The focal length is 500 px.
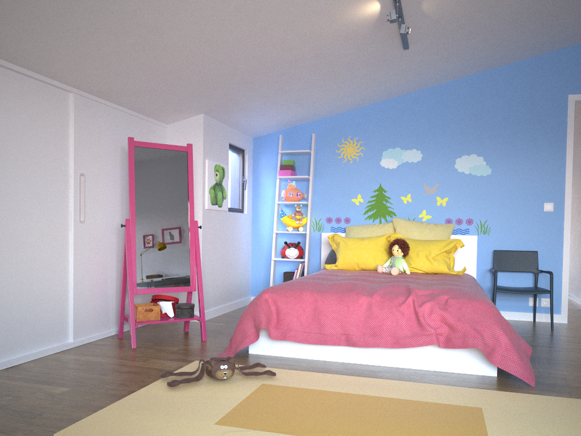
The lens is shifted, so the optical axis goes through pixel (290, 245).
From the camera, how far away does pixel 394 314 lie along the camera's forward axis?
3043mm

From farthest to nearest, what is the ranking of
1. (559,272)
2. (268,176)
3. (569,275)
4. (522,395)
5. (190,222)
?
(569,275)
(268,176)
(559,272)
(190,222)
(522,395)

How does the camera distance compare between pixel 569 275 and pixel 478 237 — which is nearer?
pixel 478 237

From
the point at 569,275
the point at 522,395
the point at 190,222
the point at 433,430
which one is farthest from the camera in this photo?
the point at 569,275

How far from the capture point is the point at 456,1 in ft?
10.7

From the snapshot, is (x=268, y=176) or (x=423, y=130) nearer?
(x=423, y=130)

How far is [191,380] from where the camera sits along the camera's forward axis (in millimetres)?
2617

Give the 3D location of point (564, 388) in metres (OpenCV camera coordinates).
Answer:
(1.48, 0.77, 2.72)

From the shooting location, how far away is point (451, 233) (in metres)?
4.81

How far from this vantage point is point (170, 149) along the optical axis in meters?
3.80

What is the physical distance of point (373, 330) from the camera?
120 inches

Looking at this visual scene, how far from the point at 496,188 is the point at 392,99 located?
137 centimetres

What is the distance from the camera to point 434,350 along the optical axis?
3.01 meters

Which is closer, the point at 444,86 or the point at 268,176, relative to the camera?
the point at 444,86

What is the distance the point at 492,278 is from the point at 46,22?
13.9ft

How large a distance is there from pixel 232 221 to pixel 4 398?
117 inches

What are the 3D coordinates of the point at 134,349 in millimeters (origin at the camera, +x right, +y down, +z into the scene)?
(-1064, 706, 3419)

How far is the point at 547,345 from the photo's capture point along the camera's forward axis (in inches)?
148

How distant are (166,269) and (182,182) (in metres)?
0.68

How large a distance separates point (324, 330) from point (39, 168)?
2057 millimetres

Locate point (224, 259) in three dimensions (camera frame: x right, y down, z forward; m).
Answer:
(-0.65, 0.13, 4.93)

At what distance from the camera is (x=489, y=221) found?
4.90 m

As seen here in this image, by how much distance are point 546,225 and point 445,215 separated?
921mm
